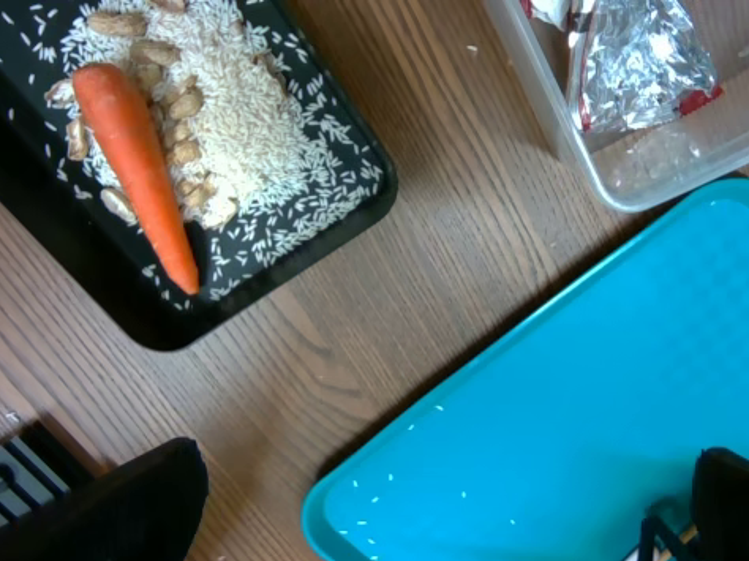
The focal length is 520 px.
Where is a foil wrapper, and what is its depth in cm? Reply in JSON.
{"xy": [639, 65], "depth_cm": 28.1}
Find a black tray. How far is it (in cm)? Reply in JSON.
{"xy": [340, 207], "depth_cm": 32.2}
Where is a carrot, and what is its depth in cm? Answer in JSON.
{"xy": [135, 165], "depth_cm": 27.6}
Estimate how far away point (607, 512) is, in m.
0.411
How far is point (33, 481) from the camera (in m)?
0.350
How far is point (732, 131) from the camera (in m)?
0.310
